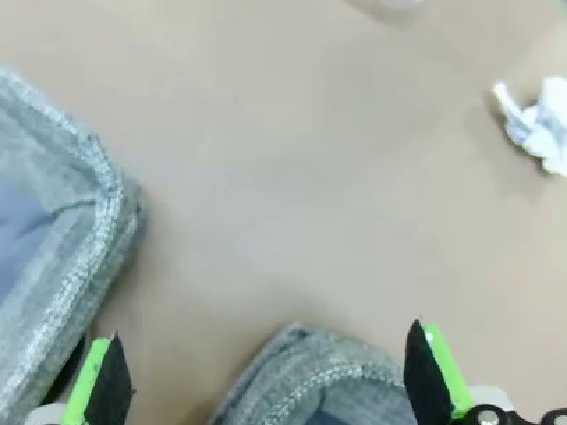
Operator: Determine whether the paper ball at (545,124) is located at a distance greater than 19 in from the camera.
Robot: No.
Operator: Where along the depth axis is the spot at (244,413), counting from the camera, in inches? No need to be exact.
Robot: 8
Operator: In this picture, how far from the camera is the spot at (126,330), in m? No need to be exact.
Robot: 0.23
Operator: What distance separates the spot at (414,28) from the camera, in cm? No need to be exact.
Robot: 29
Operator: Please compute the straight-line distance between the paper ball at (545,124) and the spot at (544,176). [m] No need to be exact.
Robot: 0.04
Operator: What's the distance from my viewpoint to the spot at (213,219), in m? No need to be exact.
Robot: 0.25
